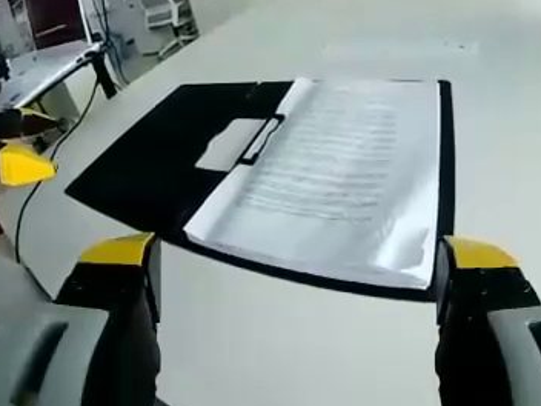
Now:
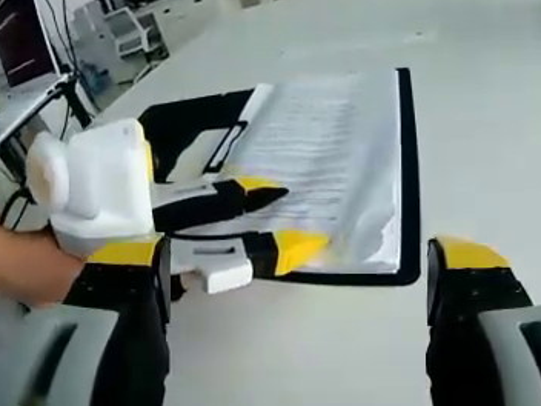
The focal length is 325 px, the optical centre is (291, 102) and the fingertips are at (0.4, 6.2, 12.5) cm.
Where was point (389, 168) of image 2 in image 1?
[426, 180]
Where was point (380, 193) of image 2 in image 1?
[416, 203]
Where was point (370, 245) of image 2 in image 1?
[404, 256]
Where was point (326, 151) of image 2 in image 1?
[364, 155]
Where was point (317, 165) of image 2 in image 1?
[354, 168]
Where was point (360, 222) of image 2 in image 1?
[396, 231]
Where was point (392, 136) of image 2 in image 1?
[431, 148]
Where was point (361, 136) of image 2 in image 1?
[400, 144]
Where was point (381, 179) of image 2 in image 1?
[418, 189]
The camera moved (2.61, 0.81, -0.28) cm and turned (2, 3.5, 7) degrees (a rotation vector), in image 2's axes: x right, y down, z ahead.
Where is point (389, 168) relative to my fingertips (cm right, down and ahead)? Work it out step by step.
Match in image 1: (426, 180)
Lens distortion: too large to triangulate
Estimated depth ~ 26.8 cm
Right of the camera ~ 8.5 cm
Down from the camera ~ 5.7 cm
From the fingertips = (right, down, depth) - fingertips = (8.5, 5.7, 26.8) - (0.4, 6.2, 12.5) = (8.1, -0.5, 14.3) cm
Between the fingers? no
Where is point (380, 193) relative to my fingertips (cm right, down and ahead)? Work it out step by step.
Match in image 1: (416, 203)
Lens distortion: too large to triangulate
Estimated depth ~ 24.6 cm
Right of the camera ~ 7.1 cm
Down from the camera ~ 7.3 cm
From the fingertips = (right, down, depth) - fingertips = (7.1, 7.3, 24.6) - (0.4, 6.2, 12.5) = (6.7, 1.1, 12.1) cm
Between the fingers? no
